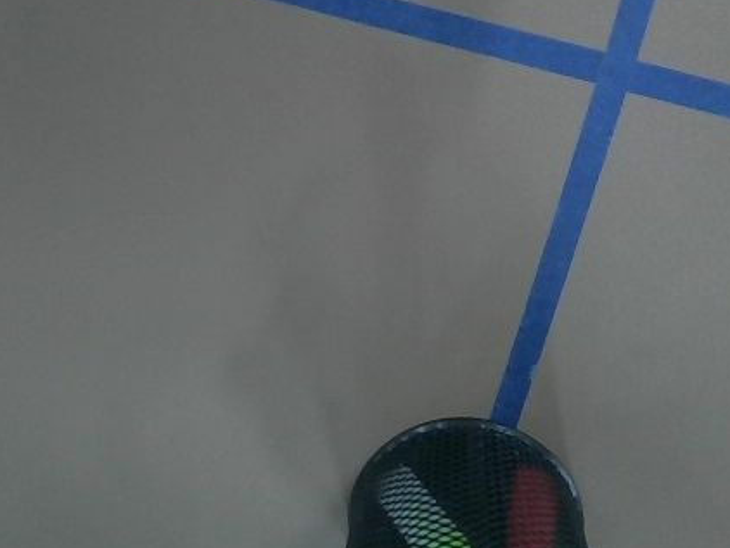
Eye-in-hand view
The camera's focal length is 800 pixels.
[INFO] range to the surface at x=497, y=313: 269 mm.
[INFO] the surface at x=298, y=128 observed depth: 260 mm.
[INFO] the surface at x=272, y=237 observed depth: 271 mm.
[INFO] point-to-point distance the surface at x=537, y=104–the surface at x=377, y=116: 51 mm.
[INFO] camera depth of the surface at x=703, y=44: 240 mm.
